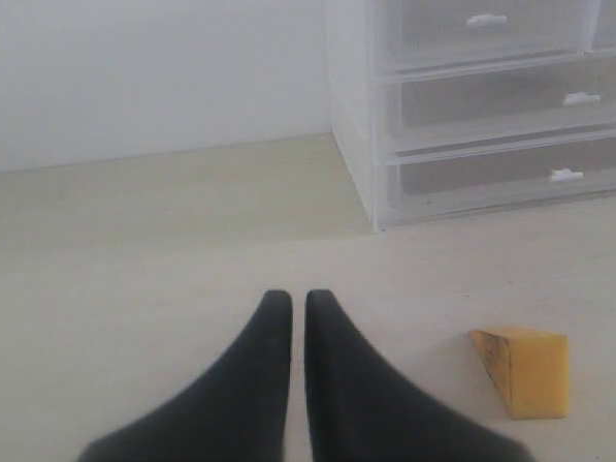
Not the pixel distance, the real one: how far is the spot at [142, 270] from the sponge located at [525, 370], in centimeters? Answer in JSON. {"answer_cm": 32.4}
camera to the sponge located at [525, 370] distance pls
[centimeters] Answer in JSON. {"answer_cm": 30.4}
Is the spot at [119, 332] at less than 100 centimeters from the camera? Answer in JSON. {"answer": true}
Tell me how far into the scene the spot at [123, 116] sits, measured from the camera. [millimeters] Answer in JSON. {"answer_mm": 639}
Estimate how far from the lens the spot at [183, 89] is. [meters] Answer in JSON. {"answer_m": 0.627}
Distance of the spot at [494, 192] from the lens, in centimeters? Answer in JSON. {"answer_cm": 48.3}
